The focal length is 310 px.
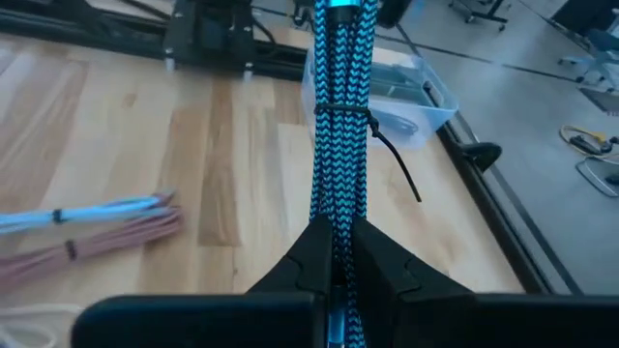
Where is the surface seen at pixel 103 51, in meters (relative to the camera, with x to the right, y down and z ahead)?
(-0.276, -0.166, 0.417)

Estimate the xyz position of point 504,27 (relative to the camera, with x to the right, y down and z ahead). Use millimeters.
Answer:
(2701, -2057, 4315)

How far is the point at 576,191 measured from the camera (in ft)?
7.161

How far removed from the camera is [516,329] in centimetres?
3.6

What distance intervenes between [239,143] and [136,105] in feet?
0.423

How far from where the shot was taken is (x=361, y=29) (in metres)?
0.099

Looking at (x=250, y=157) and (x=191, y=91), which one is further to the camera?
(x=191, y=91)

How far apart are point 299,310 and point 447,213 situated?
16.04 inches

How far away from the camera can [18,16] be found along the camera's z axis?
389mm

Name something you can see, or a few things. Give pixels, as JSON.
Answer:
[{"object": "cable", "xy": [338, 116]}]

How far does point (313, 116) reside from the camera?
0.426 meters

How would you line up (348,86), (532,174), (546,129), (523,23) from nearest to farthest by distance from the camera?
(348,86) < (532,174) < (546,129) < (523,23)

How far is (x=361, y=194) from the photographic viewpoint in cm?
10.4

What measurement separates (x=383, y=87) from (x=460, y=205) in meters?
0.236

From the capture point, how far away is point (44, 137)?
0.309m

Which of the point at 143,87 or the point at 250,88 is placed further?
the point at 250,88

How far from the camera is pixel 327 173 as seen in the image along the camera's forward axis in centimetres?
10.2

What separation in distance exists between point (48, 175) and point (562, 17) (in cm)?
617.1
